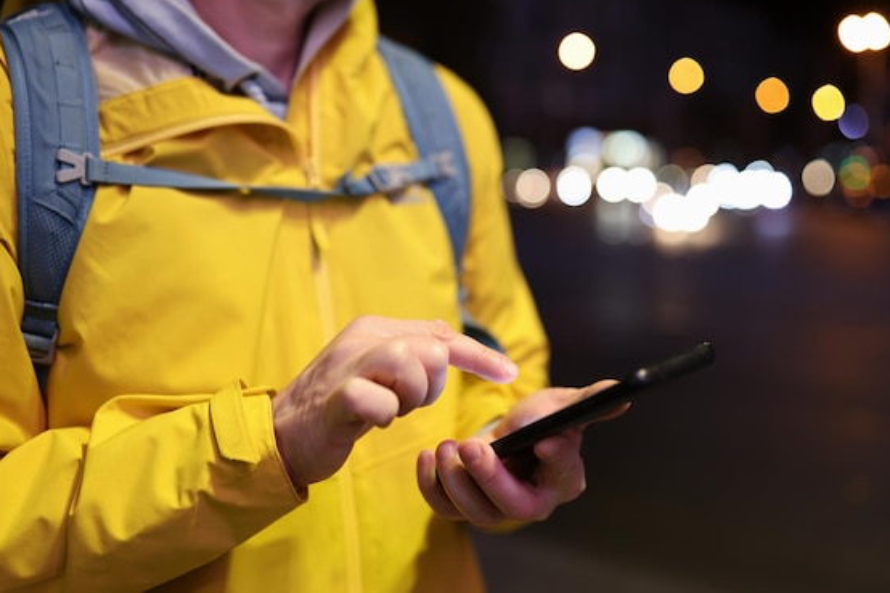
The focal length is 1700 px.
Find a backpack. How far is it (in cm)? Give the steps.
Pixel: (79, 161)
Edge pixels: (16, 161), (465, 161)
Size in the image = 465 - 16 = 449 px
Actual size ≈ 30.5 cm
Distance from the camera = focal length * actual size / size in the image = 1700 * 30.5 / 449 = 115.5 cm
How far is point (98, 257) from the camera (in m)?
1.154
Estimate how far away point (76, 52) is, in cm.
118.9
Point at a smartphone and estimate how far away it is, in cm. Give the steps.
Pixel: (603, 400)
Edge pixels: (495, 450), (712, 347)
Size in the image = sqrt((712 - 495)^2 + (450 - 347)^2) = 240 px
Actual size ≈ 15.1 cm
Distance from the camera = focal length * actual size / size in the image = 1700 * 15.1 / 240 = 107.0 cm
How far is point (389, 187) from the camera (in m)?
1.298
